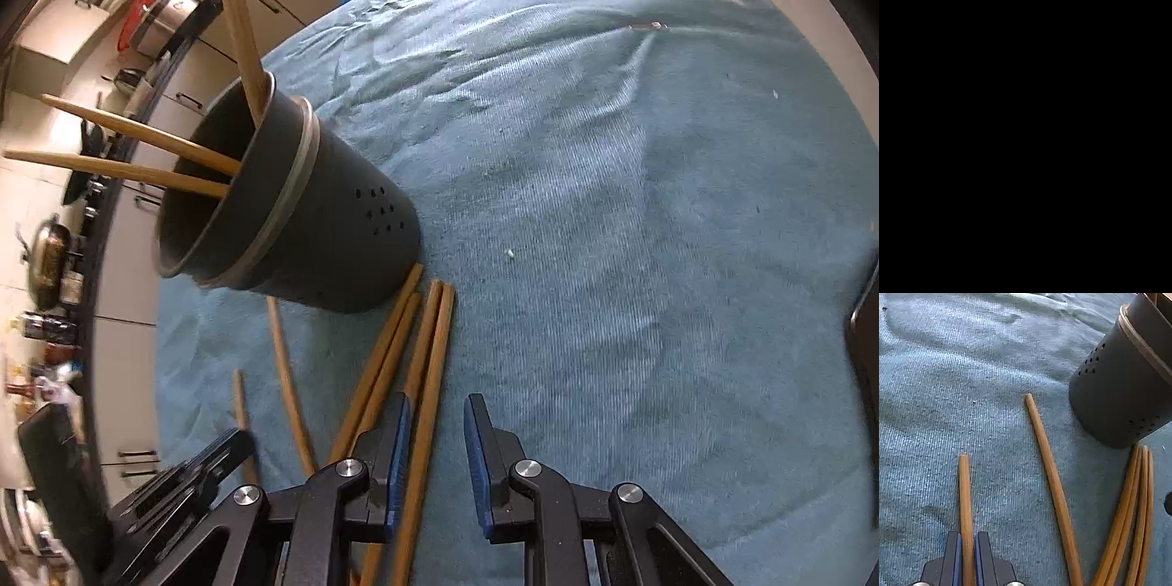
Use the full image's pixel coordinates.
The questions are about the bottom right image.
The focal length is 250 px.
> I want to know how far the dark perforated holder at column 1145, row 378 is from the camera.
A. 21.7 centimeters B. 13.0 centimeters C. 36.2 centimeters
B. 13.0 centimeters
> Give me the range from the camera to the surface at column 1140, row 506.
A. 136.1 centimeters B. 34.7 centimeters C. 68.7 centimeters D. 17.5 centimeters
D. 17.5 centimeters
> What is the Euclidean distance between the dark perforated holder at column 1145, row 378 and the surface at column 977, row 319?
A. 8.3 centimeters B. 13.7 centimeters
B. 13.7 centimeters
> Is the surface at column 1093, row 307 farther from the camera than the surface at column 1161, row 489, or is it the other way around?
A. the surface at column 1093, row 307 B. the surface at column 1161, row 489
A. the surface at column 1093, row 307
> The surface at column 977, row 319 nearer to the lens than the surface at column 1075, row 475?
A. Yes B. No
B. No
> The surface at column 963, row 319 from the surface at column 1161, row 489, distance?
A. 10.2 centimeters B. 22.2 centimeters C. 48.4 centimeters
B. 22.2 centimeters
